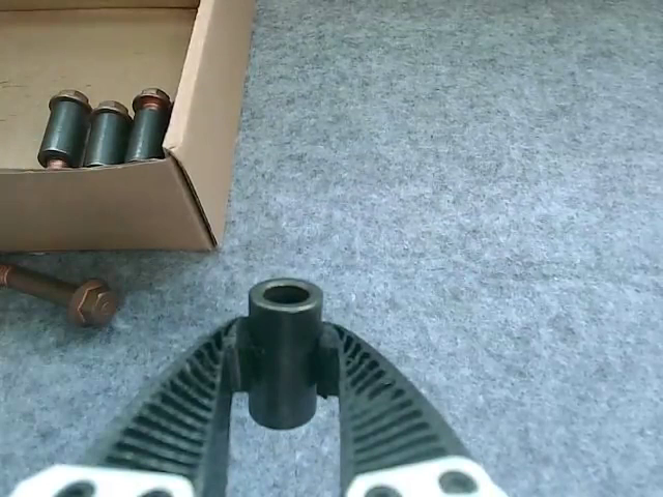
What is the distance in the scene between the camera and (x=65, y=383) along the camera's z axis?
183 millimetres

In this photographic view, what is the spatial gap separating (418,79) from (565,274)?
0.134 m

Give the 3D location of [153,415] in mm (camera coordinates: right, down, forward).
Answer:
(-36, 32, 90)

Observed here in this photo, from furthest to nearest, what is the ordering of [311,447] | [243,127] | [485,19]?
[485,19] > [243,127] > [311,447]

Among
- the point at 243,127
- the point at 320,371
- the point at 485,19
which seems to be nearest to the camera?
the point at 320,371

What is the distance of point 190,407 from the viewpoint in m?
0.094

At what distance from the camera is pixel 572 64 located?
26.7 centimetres

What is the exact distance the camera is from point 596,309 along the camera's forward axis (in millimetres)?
190

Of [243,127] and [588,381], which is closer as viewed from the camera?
[588,381]

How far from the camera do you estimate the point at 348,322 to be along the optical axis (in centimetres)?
19.0

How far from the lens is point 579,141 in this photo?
0.237 meters

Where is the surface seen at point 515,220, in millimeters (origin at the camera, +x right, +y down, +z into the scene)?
(80, -13, 213)

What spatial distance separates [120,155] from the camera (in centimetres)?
20.7

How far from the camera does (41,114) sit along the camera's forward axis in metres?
0.257

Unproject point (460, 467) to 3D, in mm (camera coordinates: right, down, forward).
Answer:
(20, 37, 78)

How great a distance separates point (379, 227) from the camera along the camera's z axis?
0.698ft

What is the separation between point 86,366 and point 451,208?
168 millimetres

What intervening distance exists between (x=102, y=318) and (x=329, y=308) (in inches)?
3.67

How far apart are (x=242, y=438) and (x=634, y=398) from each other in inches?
5.66

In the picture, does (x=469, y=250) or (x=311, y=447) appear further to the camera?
(x=469, y=250)

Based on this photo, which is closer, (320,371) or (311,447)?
(320,371)

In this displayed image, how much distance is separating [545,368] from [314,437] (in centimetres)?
9.1

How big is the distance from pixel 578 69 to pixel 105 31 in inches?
11.06
